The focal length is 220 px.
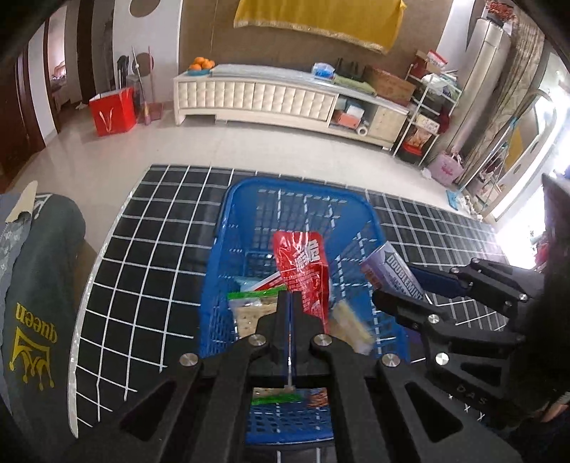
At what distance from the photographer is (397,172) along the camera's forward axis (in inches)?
57.25

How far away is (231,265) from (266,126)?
1503 mm

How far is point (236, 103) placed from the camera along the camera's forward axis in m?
1.273

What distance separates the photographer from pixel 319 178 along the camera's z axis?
120.9cm

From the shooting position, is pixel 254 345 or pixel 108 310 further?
pixel 108 310

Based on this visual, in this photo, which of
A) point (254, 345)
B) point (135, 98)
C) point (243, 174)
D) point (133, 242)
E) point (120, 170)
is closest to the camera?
point (254, 345)

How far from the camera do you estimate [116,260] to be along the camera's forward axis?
0.274 metres

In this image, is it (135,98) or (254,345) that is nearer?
(254,345)

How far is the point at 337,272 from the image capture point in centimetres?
30.7

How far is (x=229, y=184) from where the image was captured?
0.414 meters

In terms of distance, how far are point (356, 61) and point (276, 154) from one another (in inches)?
42.43

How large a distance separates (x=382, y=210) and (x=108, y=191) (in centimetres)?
130.7

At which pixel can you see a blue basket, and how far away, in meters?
(228, 228), 0.208 meters

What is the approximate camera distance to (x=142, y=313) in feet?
0.794

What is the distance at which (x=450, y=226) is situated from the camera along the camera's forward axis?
49.0 cm

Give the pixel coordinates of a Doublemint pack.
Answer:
[392, 265]

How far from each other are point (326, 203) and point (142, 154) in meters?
1.380

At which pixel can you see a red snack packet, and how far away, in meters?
[303, 267], 0.144 meters

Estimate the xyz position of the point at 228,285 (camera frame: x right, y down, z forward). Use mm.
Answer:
(-62, 49, 219)

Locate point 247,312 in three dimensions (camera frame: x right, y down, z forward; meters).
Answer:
(-0.042, 0.076, 0.215)

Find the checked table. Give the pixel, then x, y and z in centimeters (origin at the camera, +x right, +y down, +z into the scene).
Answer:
(143,249), at (-23.4, 1.8, 29.7)
